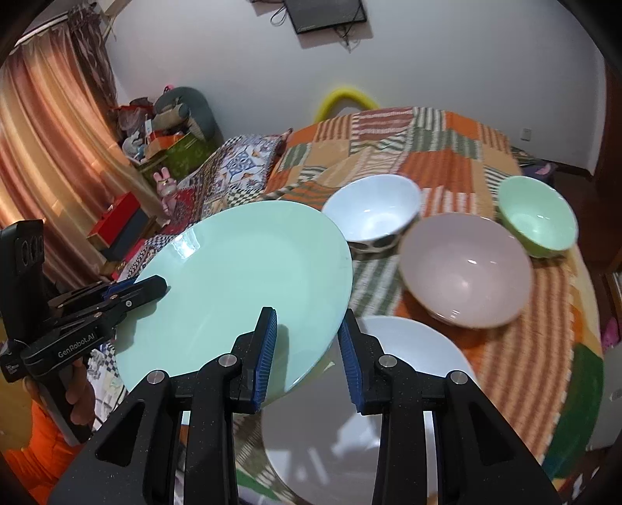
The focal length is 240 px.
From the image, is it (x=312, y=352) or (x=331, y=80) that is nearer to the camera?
(x=312, y=352)

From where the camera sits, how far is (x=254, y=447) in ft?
0.595

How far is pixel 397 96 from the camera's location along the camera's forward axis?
1083mm

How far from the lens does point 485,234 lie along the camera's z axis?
224 mm

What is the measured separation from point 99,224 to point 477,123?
56.38 inches

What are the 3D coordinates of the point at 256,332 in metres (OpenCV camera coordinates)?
(-0.020, 0.030, 0.095)

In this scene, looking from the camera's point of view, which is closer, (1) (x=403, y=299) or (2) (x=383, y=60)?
(1) (x=403, y=299)

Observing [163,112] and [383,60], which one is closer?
[383,60]

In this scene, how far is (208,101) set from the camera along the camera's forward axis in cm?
131.1

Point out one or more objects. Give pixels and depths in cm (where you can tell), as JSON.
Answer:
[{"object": "white bowl", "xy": [373, 210], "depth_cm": 35.8}, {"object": "patchwork quilt", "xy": [428, 155], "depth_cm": 45.1}, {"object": "green bowl", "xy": [539, 222]}, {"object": "pink bowl", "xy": [467, 268], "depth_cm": 24.3}, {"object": "white plate", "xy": [346, 434], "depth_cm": 17.2}]

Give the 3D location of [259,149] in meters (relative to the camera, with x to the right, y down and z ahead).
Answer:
(-0.152, -0.364, 0.736)

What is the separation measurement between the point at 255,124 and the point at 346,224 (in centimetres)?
143.1

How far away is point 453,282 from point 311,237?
200 mm

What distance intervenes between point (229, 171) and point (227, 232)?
2.032 feet

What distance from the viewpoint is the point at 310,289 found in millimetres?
129

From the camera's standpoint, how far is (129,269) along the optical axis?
68.3 cm

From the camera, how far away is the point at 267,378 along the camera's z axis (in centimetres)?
8.6

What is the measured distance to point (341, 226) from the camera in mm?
345
